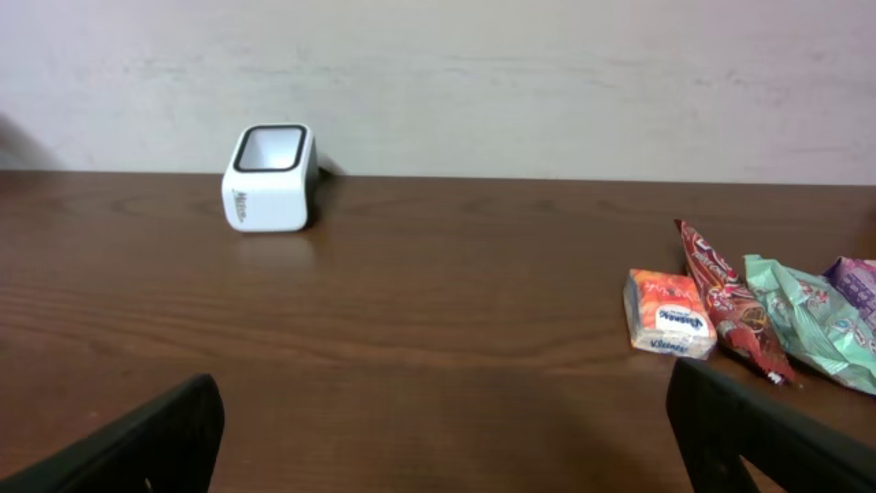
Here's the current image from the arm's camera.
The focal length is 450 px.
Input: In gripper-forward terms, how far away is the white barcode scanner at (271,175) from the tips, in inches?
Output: 15.0in
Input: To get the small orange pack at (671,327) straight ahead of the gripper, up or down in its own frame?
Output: down
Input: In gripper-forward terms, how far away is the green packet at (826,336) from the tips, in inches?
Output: 6.6in
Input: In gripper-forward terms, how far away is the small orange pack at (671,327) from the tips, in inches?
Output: 7.6in
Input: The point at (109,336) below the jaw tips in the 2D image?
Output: no
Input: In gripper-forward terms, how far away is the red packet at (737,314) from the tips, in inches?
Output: 8.4in
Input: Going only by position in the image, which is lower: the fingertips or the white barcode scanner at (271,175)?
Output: the fingertips
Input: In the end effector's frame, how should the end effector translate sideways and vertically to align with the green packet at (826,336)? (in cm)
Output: 25.6cm to the right / 10.3cm down
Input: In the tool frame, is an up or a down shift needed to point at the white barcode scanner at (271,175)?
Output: down
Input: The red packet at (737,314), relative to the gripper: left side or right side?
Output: right
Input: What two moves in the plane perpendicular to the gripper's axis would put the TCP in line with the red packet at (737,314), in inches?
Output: 9.1in to the right / 4.6in down
